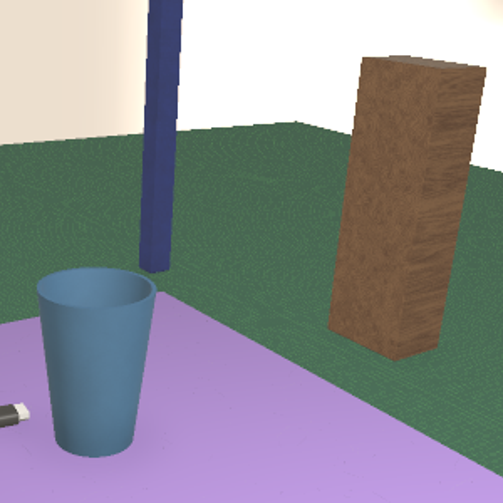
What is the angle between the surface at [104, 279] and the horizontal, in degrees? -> 83°
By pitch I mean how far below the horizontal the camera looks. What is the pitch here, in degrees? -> 18°
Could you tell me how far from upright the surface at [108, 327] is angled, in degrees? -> 6°
